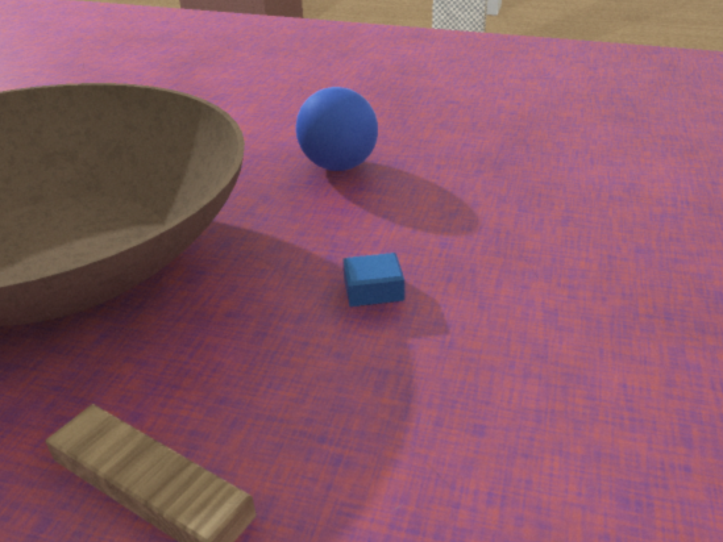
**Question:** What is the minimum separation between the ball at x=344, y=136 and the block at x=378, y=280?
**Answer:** 3 in

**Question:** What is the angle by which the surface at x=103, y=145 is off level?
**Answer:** 44°

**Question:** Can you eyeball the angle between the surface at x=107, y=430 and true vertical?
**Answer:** 90°

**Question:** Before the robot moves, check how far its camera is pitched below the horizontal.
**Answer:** 36°

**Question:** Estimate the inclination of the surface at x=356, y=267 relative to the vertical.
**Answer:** 89°

